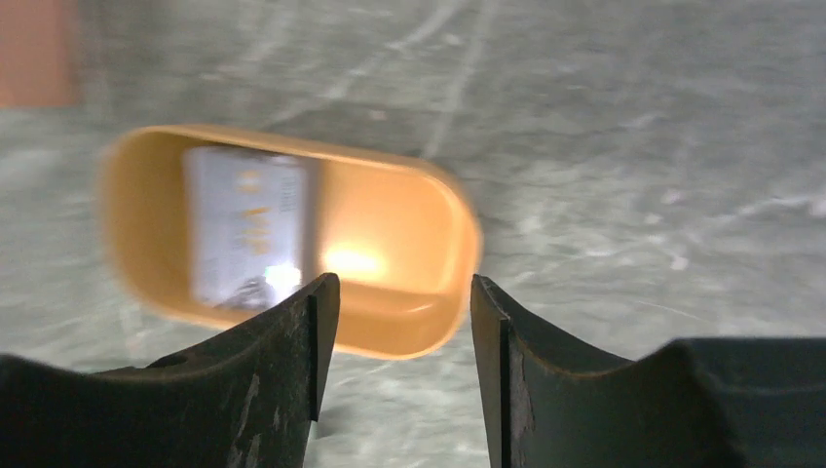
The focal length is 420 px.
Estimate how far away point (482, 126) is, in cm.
22.5
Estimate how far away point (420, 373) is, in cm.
27.4
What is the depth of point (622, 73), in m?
0.212
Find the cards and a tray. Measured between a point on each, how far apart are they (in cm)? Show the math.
Cards: pixel (244, 224), depth ≈ 22.1 cm
Tray: pixel (453, 239), depth ≈ 24.4 cm
Gap in the image plane ≈ 11.2 cm
Depth gap = 24.4 - 22.1 = 2.3 cm
Distance = √(gap in the image plane² + depth gap²) = √(11.2² + 2.3²) = 11.4 cm
